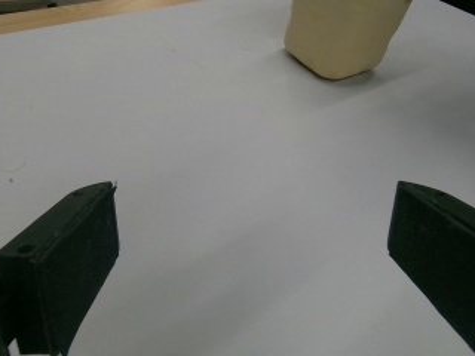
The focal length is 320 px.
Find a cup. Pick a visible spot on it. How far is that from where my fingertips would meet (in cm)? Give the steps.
Where the fingertips would meet: pixel (247, 199), depth: about 11.4 cm
Cup: pixel (343, 37), depth: about 27.1 cm
Forward = object depth - fingertip depth = 27.1 - 11.4 = 15.7 cm
Right of the fingertips: about 9.5 cm
Down from the fingertips: about -12.6 cm
Distance = sqrt(forward^2 + right^2 + down^2) = sqrt(15.7^2 + 9.5^2 + (-12.6)^2) = 22.3 cm
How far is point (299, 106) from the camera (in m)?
0.28
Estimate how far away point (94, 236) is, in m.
0.08
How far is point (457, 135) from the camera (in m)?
0.27
